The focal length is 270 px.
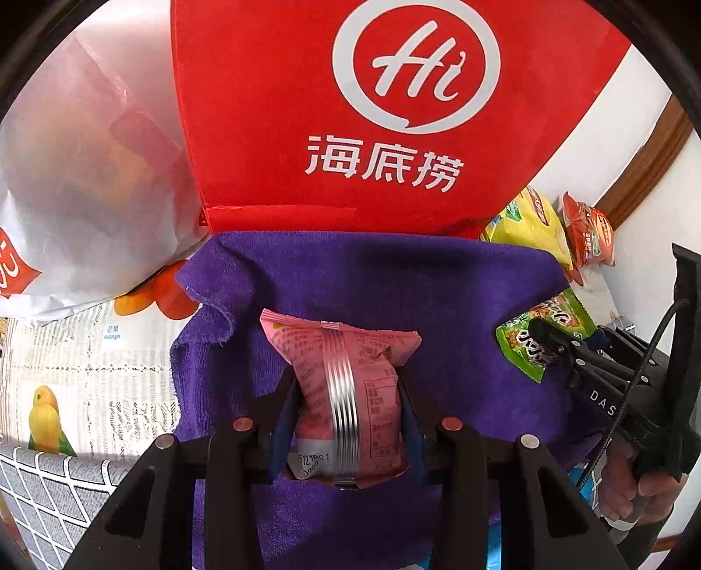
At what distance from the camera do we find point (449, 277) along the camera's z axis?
21.2 cm

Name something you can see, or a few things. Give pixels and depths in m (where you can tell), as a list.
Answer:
- white plastic bag (79, 184)
- purple towel (394, 281): 0.201 m
- green packet (523, 348): 0.182 m
- red shopping bag (373, 110): 0.107 m
- pink snack packet (346, 390): 0.092 m

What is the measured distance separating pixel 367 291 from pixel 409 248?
4.5 cm

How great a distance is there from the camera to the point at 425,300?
0.660 feet

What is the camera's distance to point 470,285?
0.701 ft

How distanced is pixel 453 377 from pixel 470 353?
26mm

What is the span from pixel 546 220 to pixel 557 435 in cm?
24.4

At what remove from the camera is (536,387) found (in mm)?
185

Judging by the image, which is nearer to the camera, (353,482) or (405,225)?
(353,482)

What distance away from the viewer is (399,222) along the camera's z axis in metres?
0.183

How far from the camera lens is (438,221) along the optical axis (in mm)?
185

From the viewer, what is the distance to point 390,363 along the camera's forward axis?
11.5 centimetres

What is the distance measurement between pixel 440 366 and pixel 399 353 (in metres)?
0.078

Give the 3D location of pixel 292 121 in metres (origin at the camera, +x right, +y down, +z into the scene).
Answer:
(-0.026, -0.089, 0.108)

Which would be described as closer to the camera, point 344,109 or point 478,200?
point 344,109

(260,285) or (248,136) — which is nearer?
(248,136)

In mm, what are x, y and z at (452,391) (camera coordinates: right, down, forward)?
(76, 62, 174)

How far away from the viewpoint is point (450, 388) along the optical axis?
175 mm
